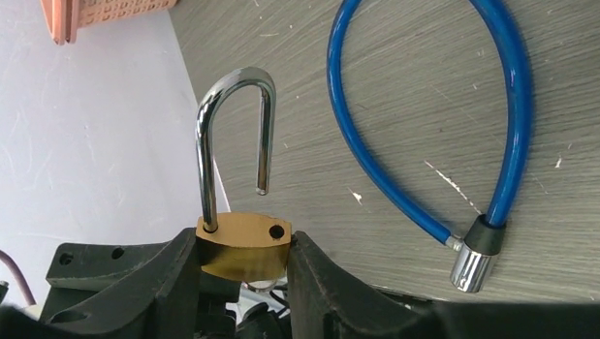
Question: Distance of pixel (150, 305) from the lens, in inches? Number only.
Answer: 3.0

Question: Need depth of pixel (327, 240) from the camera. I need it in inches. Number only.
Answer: 19.7

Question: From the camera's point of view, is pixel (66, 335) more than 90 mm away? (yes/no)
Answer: No.

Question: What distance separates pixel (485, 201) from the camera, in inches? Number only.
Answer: 12.8

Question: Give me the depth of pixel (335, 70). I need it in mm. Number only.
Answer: 398

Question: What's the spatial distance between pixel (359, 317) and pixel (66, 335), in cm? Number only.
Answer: 4.9

